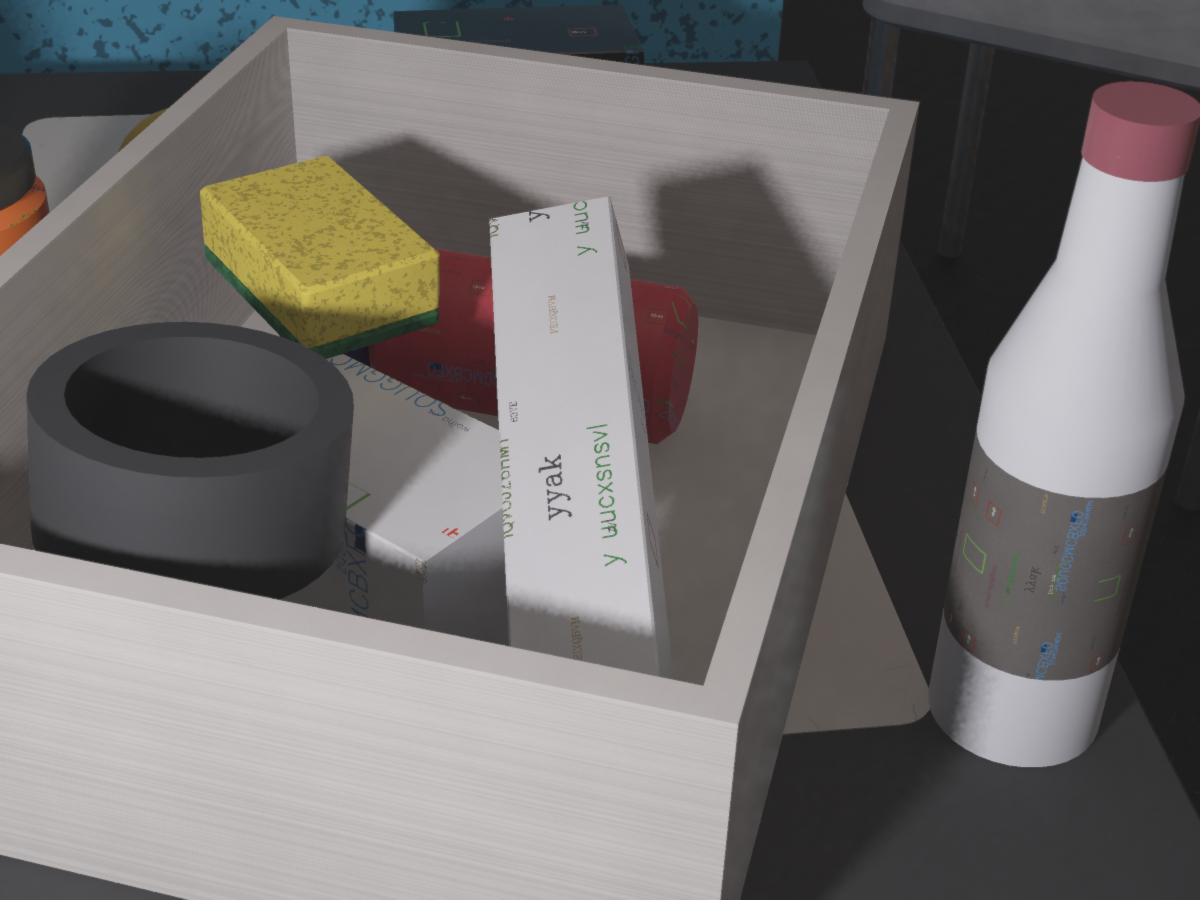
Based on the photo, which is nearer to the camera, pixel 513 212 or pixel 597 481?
pixel 597 481

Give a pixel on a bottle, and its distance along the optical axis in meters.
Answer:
(1070,453), 0.533 meters

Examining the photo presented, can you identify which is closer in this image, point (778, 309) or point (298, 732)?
point (298, 732)

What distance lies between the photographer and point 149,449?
0.59 meters

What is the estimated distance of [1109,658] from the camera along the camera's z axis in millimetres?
590

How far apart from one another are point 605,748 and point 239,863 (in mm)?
137

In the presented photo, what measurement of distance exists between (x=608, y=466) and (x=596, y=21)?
45.6 centimetres

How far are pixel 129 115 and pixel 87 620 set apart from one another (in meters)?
0.59

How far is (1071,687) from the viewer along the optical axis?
1.926 feet

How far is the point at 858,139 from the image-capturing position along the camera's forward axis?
77.1cm

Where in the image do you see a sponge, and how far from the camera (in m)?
(320, 257), 0.657 m

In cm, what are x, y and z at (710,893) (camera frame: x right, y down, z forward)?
(3.0, 12.2, 48.6)

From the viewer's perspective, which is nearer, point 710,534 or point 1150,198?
point 1150,198

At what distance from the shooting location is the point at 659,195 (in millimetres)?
811

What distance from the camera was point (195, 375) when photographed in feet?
1.91

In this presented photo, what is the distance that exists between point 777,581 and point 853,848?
0.13 metres

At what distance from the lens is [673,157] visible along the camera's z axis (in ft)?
2.62

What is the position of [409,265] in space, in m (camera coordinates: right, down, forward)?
(-0.071, -0.069, 0.660)

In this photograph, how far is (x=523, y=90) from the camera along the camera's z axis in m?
0.80
